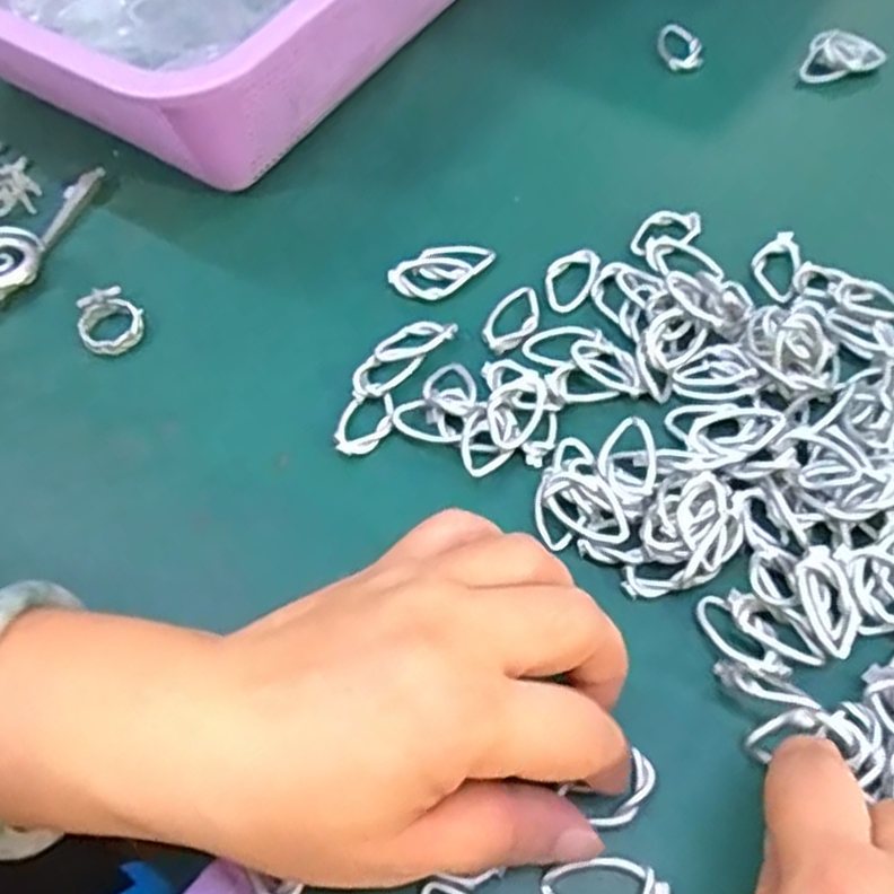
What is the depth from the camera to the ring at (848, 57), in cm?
41.1
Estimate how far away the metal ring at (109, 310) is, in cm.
34.3
